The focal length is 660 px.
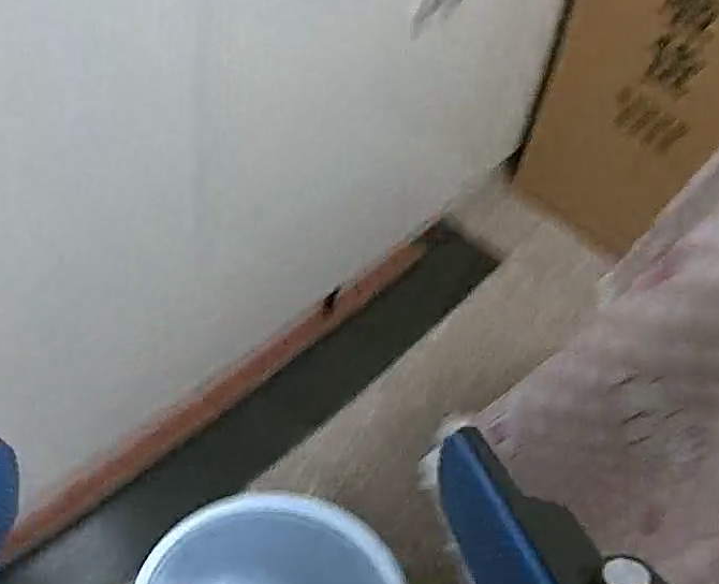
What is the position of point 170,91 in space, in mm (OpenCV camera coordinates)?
(-153, -167, 514)

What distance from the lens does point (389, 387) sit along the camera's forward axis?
3.381 ft

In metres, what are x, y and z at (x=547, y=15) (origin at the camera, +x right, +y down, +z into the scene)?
(0.364, -0.492, 1.105)

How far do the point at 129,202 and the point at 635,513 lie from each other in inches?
19.25

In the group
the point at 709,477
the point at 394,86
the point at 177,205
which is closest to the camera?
the point at 709,477

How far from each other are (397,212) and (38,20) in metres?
0.754

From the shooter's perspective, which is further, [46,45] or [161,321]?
[161,321]

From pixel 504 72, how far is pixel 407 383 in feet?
1.811

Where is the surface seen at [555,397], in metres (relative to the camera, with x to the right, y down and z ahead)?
(0.138, 0.073, 0.444)

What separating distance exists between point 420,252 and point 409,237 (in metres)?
0.062

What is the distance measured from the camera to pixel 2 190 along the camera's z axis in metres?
0.430

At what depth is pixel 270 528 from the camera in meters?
0.610

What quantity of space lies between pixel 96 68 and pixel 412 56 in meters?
0.472

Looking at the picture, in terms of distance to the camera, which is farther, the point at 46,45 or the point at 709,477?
the point at 46,45

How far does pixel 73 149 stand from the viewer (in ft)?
1.532

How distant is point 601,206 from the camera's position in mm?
1307

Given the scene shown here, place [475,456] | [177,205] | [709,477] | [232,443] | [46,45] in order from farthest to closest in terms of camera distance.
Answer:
[232,443] → [177,205] → [46,45] → [709,477] → [475,456]

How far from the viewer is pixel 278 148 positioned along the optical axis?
2.269ft

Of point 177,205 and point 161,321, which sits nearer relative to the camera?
point 177,205

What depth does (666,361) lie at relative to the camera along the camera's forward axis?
1.173 feet

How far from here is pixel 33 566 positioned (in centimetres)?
72.5

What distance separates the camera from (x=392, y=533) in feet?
2.844

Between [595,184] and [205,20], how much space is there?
1005 mm
